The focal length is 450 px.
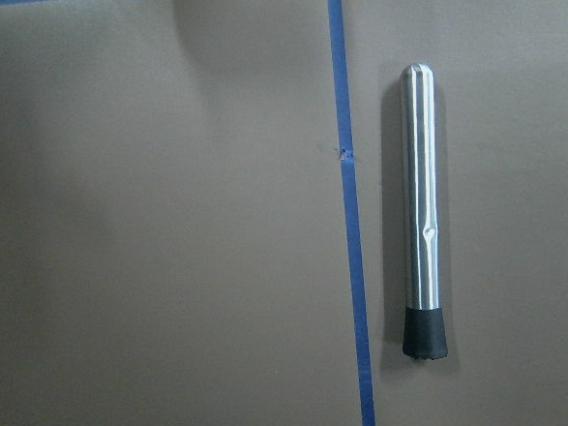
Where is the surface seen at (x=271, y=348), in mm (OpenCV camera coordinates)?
(-9, 102, 338)

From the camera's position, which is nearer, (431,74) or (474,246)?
(431,74)

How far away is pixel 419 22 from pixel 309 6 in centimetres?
8.1

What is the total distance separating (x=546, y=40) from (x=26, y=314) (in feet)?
1.425

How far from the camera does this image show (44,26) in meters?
0.327

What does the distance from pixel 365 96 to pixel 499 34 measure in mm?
109

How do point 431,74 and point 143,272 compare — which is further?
point 143,272

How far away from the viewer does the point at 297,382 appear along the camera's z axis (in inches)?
13.37

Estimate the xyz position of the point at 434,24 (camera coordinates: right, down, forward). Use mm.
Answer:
(110, -137, 328)

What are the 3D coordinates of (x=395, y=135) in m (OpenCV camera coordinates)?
(0.082, -0.057, 0.332)

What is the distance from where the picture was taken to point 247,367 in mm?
339

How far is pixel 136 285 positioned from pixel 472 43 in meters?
0.305

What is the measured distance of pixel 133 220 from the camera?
1.094 feet

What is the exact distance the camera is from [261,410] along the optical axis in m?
0.340

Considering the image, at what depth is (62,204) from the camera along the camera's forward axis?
333 mm

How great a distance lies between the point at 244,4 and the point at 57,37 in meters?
0.136

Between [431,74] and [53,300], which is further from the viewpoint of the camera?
[53,300]

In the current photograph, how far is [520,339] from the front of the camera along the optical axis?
33.9 centimetres

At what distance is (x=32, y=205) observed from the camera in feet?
1.091

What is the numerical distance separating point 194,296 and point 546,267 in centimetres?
26.6

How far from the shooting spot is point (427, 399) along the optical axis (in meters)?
0.341
